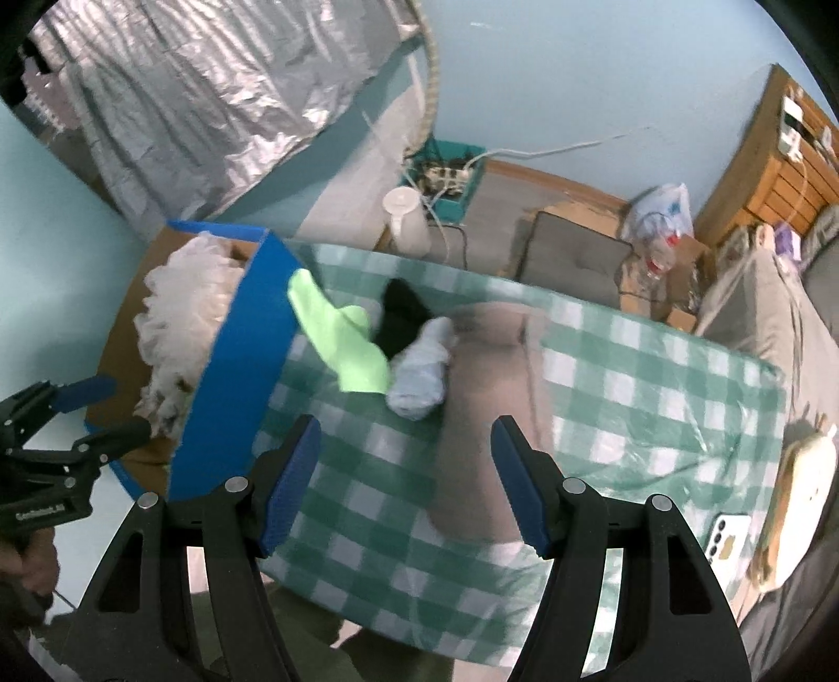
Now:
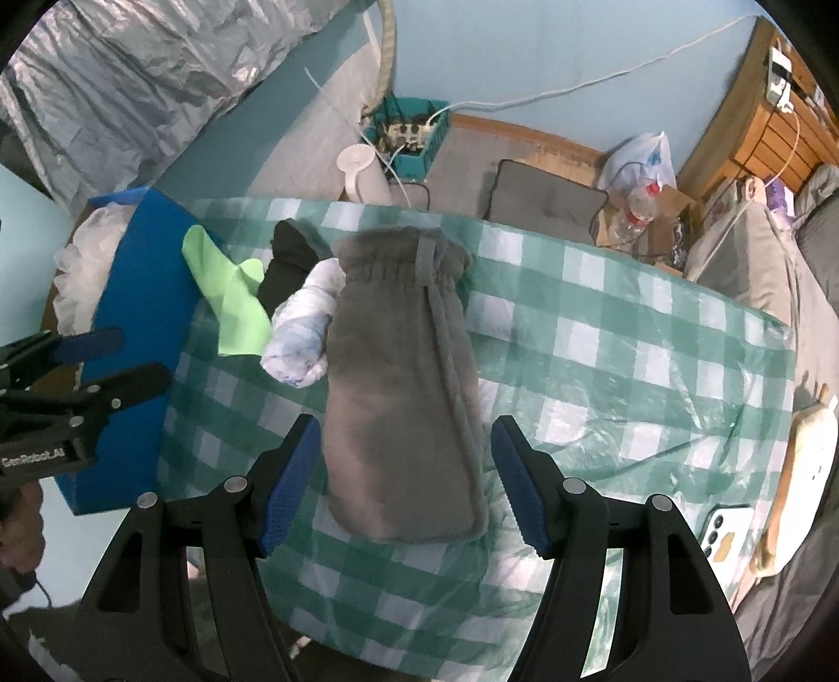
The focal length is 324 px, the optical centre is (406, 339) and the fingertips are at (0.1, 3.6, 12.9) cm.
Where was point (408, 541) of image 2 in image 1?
[496, 540]
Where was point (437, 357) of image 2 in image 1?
[530, 401]
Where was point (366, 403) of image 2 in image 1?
[476, 433]
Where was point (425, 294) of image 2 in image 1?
[526, 355]
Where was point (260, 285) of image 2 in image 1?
[376, 332]
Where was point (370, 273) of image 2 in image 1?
[487, 335]
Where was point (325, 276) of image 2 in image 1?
[439, 331]
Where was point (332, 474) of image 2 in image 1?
[437, 491]
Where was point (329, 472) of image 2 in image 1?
[435, 490]
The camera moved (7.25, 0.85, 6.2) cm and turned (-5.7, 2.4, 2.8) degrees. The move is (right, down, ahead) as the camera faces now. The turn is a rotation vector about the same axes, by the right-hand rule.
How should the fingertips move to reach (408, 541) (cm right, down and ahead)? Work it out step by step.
Match in image 1: (496, 540)
Lens distortion: too large to triangulate
Depth ≈ 18.5 cm
Right of the camera ≈ 0.1 cm
Down from the camera ≈ 13.4 cm
Offset = (right, down, depth) − fingertips = (0.1, 13.4, 18.5) − (0.1, 3.6, 12.9) = (0.0, 9.8, 5.6) cm
Would closing now pinch that exact spot? no
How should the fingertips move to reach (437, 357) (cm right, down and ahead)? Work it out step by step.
Match in image 1: (530, 401)
Lens distortion: too large to triangulate
Depth ≈ 18.9 cm
Right of the camera = (x − centre x) × depth ÷ focal length = (437 − 406) × 18.9 ÷ 324 = 1.8 cm
Down from the camera = (y − centre y) × depth ÷ focal length = (357 − 339) × 18.9 ÷ 324 = 1.1 cm
Offset = (right, down, depth) − fingertips = (1.8, 1.1, 18.9) − (0.1, 3.6, 12.9) = (1.7, -2.5, 6.0) cm
Would closing now pinch that exact spot? no
